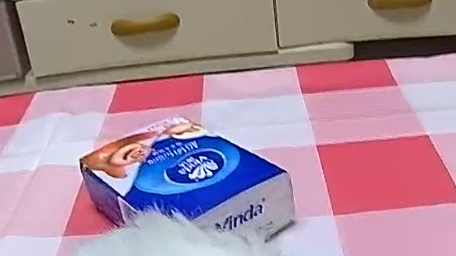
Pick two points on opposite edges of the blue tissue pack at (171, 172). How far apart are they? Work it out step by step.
Real size ≈ 8.3 cm
Opposite edges: (80, 163), (290, 184)
Size in the image = √((290 - 80)² + (184 - 163)²) = 211 px
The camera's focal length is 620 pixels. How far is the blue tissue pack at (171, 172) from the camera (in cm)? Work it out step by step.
Depth = focal length · real size / size in the image = 620 · 8.3 / 211 = 24.4 cm
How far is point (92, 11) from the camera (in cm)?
121.7
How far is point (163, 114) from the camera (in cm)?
33.1
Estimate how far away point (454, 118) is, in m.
0.28
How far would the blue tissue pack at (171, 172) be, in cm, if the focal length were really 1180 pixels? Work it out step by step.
Depth = focal length · real size / size in the image = 1180 · 8.3 / 211 = 46.4 cm
